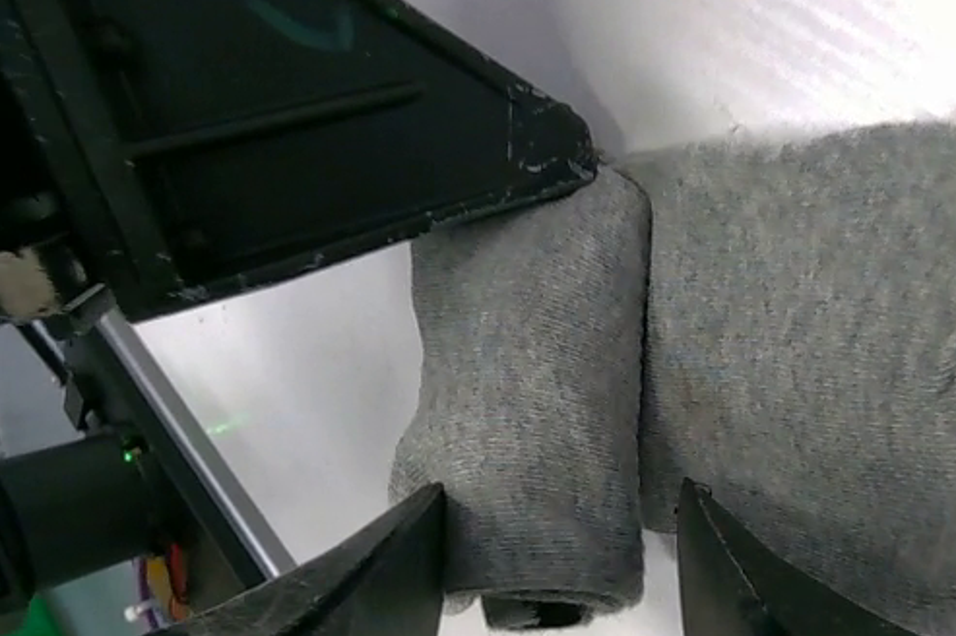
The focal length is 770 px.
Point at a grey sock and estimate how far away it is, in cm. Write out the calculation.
Location: (528, 297)
Edge pixels: (513, 627), (522, 214)
Apparent size = sqrt((522 - 513)^2 + (627 - 214)^2) = 413 px
Real size ≈ 8.1 cm
Depth = focal length * real size / apparent size = 770 * 8.1 / 413 = 15.1 cm
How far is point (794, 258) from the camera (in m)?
0.135
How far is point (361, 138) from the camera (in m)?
0.130
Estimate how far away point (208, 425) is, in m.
0.335
